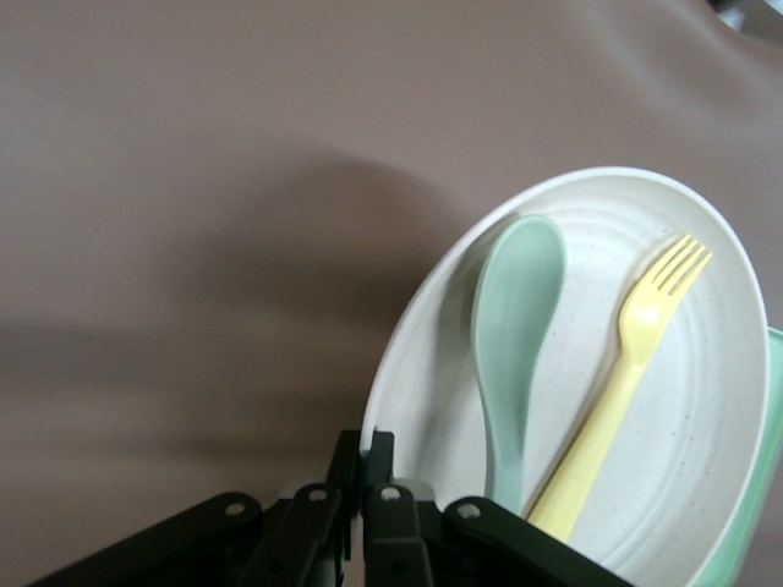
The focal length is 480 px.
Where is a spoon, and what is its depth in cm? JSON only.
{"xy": [523, 272], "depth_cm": 16.6}
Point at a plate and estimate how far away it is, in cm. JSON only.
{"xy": [662, 504], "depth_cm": 22.1}
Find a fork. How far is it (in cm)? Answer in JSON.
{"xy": [651, 305], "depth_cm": 19.9}
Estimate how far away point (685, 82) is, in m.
0.34
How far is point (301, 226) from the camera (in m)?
0.25
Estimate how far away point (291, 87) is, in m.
0.23
